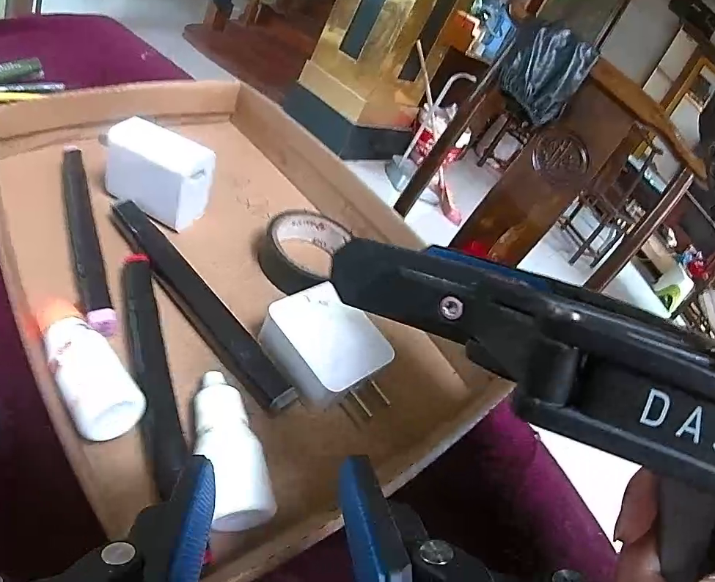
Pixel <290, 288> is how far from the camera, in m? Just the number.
0.233
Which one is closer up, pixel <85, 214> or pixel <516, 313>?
pixel <516, 313>
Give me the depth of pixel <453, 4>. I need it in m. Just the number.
1.761
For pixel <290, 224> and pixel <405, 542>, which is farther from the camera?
pixel <290, 224>
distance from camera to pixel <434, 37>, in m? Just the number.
1.872
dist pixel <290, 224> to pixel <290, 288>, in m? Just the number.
0.044
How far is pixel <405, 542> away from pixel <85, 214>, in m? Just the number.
0.217
